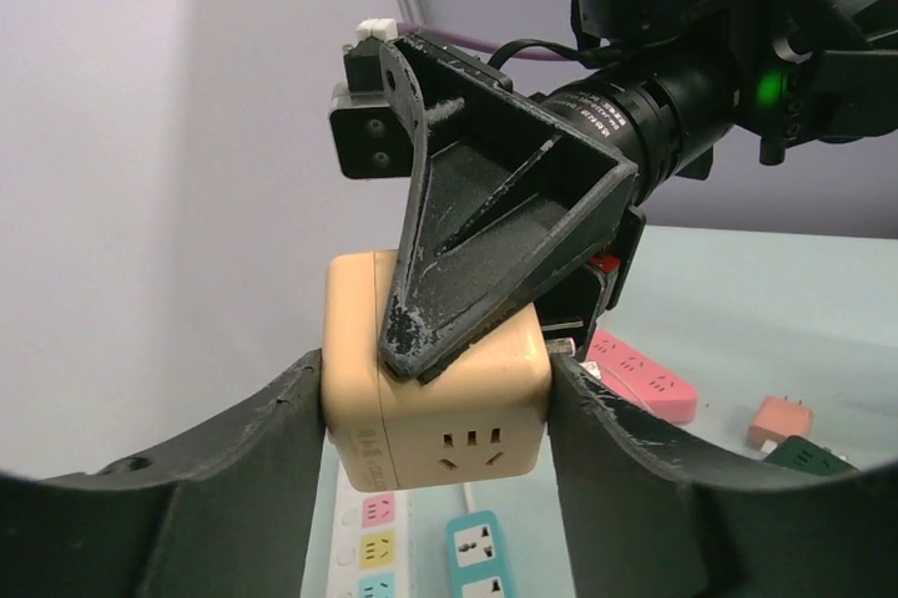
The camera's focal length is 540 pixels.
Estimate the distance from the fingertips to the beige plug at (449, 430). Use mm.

19 mm

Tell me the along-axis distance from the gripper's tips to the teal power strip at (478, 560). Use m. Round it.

0.04 m

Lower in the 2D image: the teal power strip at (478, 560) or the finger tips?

the teal power strip at (478, 560)

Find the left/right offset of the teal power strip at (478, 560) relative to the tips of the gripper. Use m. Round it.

0.03 m to the right

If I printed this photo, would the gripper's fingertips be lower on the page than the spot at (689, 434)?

no

